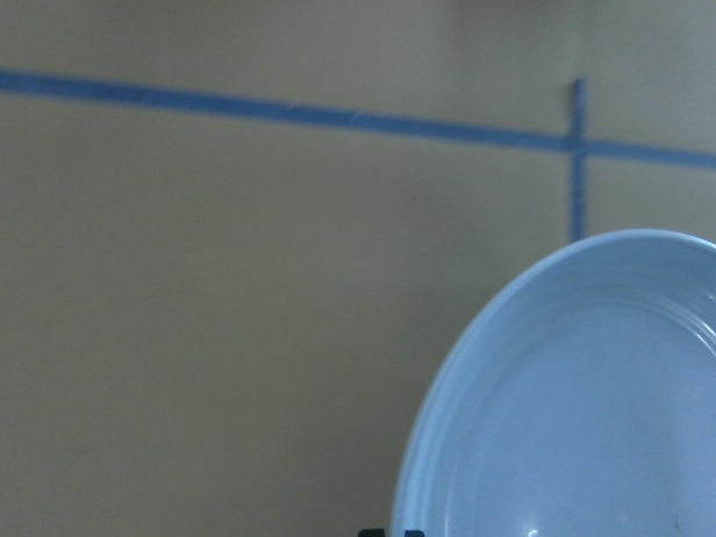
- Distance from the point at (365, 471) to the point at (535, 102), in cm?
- 24.8 centimetres
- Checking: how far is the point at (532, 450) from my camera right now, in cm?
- 19.6 centimetres
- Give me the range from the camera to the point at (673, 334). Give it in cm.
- 21.4 centimetres
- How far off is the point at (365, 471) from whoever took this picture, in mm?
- 290 millimetres
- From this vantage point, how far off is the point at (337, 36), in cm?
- 31.1 centimetres
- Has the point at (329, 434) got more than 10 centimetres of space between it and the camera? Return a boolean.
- true
